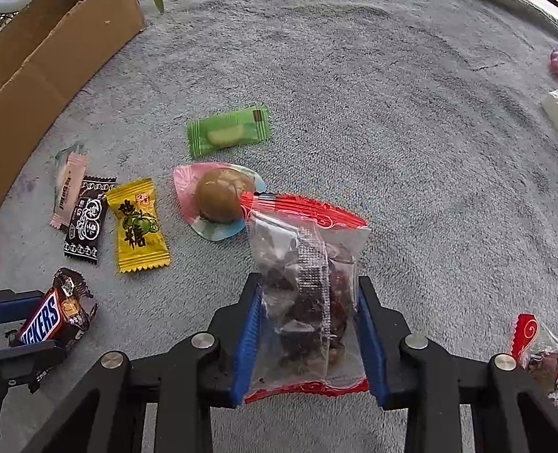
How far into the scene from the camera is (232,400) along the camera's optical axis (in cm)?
6.8

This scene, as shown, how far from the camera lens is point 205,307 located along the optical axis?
0.137m

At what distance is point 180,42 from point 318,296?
0.208 metres

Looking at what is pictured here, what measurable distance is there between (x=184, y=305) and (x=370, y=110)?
5.66 inches

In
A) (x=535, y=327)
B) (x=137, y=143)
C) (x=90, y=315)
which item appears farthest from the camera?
(x=137, y=143)

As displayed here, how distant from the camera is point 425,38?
174mm

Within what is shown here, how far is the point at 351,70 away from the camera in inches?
6.65

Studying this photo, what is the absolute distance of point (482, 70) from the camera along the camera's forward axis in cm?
16.2

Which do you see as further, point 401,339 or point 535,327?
point 535,327

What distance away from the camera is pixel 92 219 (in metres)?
0.148

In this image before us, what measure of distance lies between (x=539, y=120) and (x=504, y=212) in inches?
3.61

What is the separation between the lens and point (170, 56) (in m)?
0.190

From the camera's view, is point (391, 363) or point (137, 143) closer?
point (391, 363)

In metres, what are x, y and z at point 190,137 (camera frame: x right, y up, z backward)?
(-0.051, 0.050, -0.164)

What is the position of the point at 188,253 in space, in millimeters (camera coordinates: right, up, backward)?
(-45, -14, -145)

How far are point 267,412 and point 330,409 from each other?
28mm

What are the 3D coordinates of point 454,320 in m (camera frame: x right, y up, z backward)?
(0.082, -0.046, -0.122)

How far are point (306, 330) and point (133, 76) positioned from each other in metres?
0.208

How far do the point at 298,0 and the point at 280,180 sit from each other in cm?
16.6

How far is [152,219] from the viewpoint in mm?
146

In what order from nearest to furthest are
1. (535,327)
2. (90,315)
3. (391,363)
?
1. (391,363)
2. (535,327)
3. (90,315)

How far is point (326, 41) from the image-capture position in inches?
7.03

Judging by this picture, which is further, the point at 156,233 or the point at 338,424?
the point at 156,233
